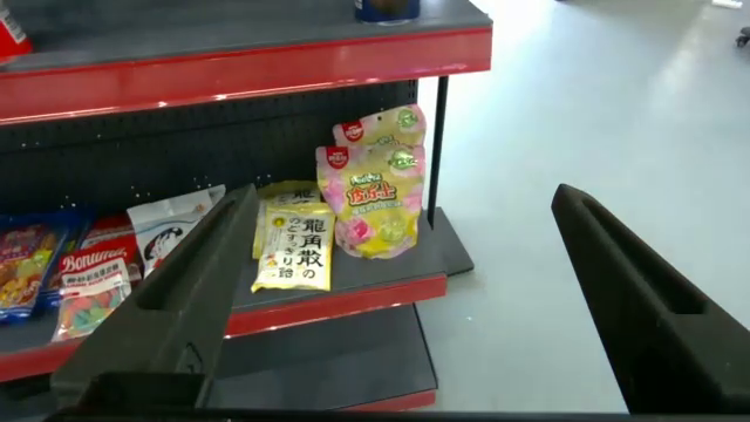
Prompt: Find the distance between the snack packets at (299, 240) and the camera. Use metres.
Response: 0.701 metres

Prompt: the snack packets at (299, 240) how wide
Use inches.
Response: 4.8 inches

